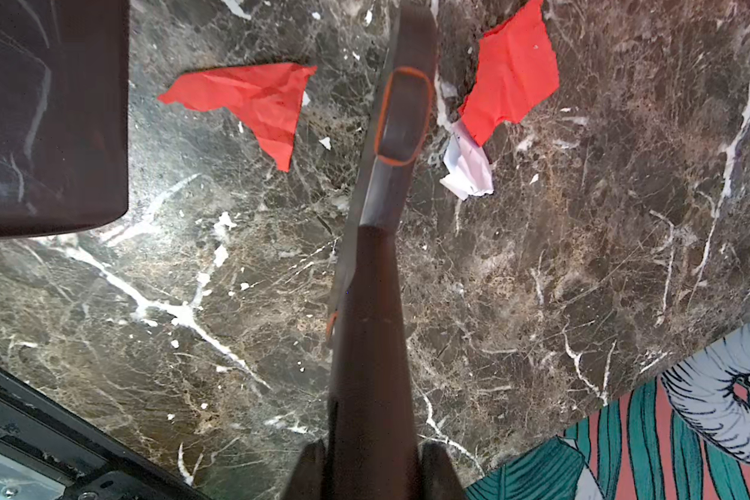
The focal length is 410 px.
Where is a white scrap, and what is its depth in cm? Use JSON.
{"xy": [468, 166], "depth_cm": 25.7}
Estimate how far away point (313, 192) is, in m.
0.266
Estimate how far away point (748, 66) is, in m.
0.312
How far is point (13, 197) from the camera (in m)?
0.219
